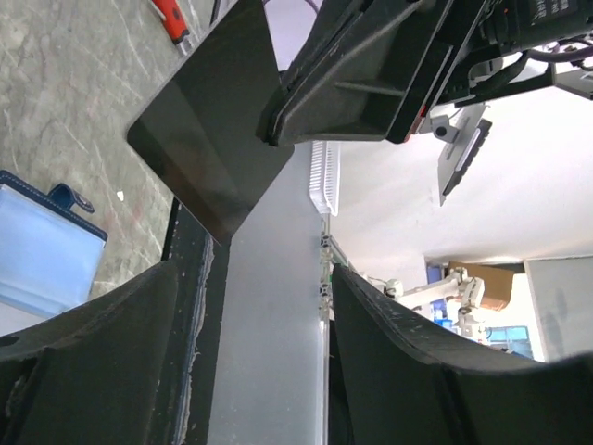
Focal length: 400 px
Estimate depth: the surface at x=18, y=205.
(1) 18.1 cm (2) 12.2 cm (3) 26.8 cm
3
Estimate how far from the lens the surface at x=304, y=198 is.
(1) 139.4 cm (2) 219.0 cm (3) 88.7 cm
3
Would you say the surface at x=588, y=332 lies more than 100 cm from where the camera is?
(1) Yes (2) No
1
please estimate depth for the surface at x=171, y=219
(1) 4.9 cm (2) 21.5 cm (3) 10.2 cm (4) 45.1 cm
4
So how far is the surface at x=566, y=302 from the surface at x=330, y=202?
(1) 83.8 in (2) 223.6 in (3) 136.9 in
1
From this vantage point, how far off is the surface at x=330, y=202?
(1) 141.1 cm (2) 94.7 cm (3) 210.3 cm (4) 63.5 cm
2
